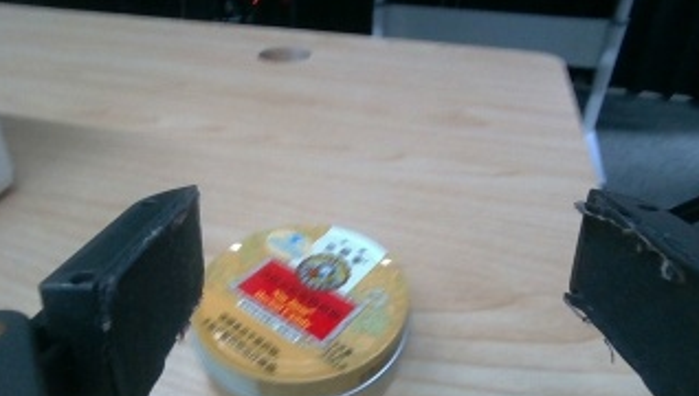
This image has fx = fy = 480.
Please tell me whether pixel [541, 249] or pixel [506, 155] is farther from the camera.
pixel [506, 155]
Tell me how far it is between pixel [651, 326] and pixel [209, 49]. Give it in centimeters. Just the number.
44.8
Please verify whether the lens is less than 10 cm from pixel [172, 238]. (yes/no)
yes
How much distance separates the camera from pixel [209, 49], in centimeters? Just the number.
45.3
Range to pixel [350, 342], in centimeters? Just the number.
14.0
